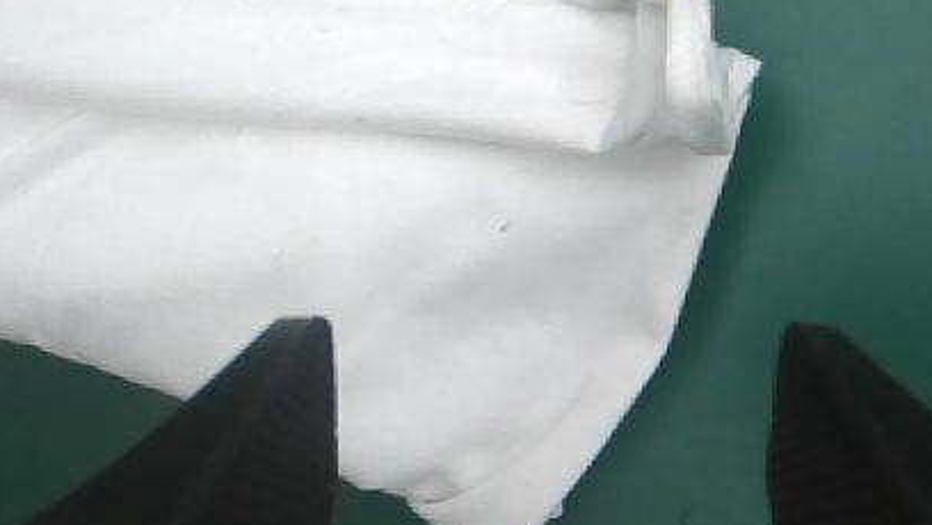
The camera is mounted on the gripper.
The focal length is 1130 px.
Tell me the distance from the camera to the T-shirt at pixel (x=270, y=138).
319 mm
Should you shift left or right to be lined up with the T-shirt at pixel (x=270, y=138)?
left
